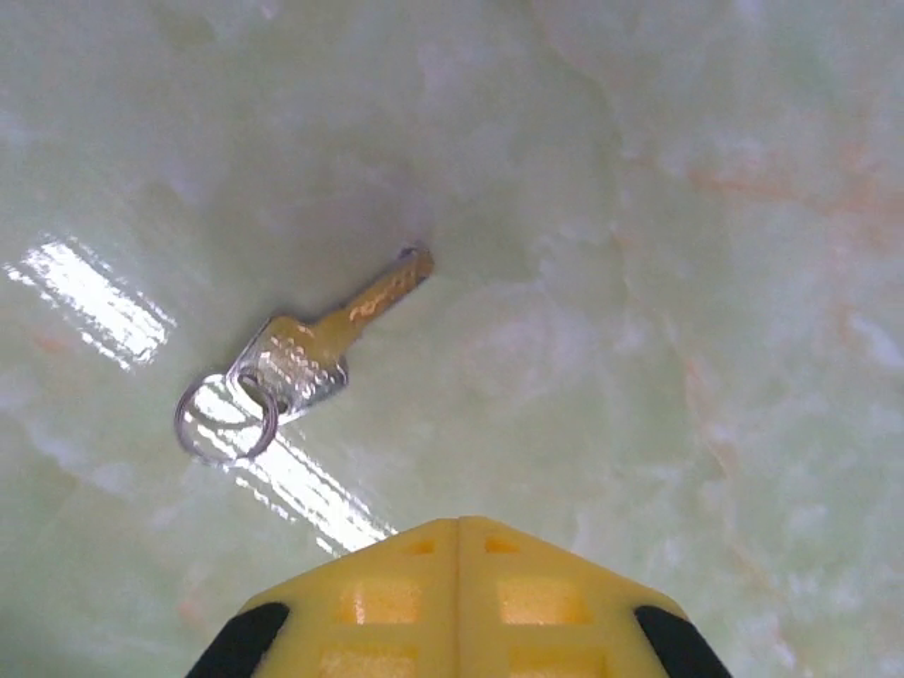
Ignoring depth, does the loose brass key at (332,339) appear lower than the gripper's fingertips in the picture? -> No.
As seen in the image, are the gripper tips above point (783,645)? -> Yes.
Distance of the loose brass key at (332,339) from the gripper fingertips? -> 2.0 in.
